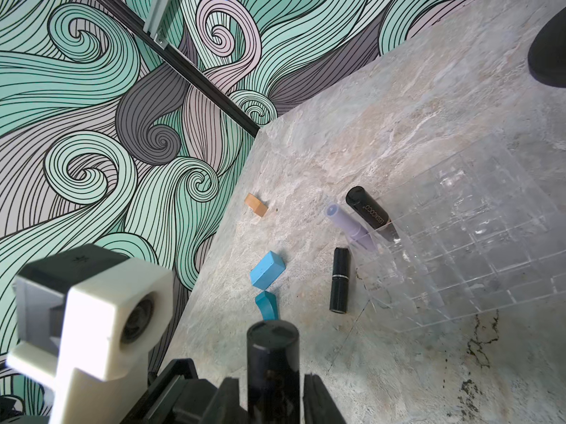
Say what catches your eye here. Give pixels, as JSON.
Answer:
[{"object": "clear organizer", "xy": [473, 239]}, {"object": "glossy black lipstick", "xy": [273, 359]}]

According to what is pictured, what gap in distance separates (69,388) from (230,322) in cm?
37.4

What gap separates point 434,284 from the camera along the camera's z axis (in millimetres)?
233

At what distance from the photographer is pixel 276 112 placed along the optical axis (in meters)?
0.687

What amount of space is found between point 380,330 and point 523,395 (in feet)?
0.329

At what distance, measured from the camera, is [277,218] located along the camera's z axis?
448 millimetres

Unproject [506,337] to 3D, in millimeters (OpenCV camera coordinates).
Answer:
(166, 88, 190)

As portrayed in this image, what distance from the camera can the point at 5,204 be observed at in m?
0.404

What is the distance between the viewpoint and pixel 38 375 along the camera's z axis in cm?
8.5

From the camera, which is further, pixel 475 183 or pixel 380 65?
pixel 380 65

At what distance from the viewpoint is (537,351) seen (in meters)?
0.178

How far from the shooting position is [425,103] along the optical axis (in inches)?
12.38

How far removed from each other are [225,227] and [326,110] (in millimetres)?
337

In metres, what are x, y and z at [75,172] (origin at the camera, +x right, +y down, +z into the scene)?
(-0.447, -0.079, 0.482)

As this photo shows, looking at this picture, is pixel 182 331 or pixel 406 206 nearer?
pixel 406 206

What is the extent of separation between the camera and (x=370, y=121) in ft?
1.216

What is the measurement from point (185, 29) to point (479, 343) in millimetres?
794

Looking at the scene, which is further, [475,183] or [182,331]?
[182,331]
